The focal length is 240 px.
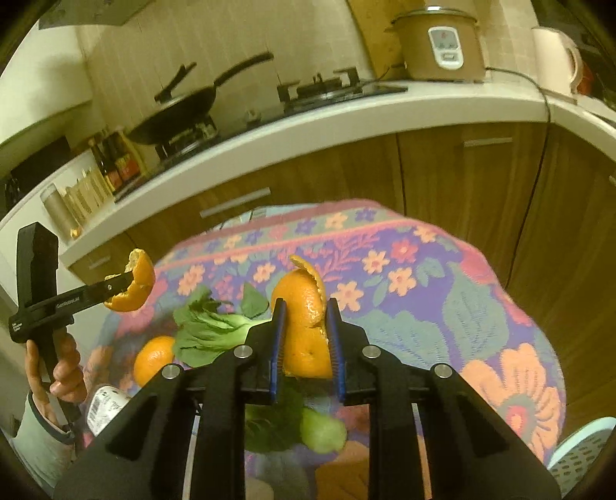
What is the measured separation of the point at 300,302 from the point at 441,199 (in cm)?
41.8

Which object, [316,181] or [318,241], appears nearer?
[318,241]

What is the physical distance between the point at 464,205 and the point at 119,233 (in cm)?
77.6

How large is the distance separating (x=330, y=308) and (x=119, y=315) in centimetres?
39.8

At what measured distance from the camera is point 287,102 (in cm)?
54.4

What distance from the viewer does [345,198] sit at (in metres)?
0.409

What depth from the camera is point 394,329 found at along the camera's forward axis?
162 mm

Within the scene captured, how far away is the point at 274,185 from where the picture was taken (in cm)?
38.6

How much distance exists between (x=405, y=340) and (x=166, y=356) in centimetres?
23.0

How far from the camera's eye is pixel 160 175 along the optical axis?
0.415 meters

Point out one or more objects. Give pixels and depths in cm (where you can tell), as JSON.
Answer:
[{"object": "labelled can", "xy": [105, 407]}, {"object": "pan", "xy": [180, 110], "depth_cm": 47.6}, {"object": "loose green leaf", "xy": [293, 427], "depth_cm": 12.1}, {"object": "pale perforated basket", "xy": [582, 457]}]

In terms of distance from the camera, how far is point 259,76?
69.5 centimetres

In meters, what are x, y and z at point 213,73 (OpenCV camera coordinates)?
(-0.359, -0.673, 0.662)

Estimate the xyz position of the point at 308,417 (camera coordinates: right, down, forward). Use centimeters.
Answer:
(0.1, 10.6, 12.3)

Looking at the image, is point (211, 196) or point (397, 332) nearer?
point (397, 332)

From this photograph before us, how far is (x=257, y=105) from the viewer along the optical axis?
30.25 inches

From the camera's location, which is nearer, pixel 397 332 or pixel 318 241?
pixel 397 332

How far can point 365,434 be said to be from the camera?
0.113m
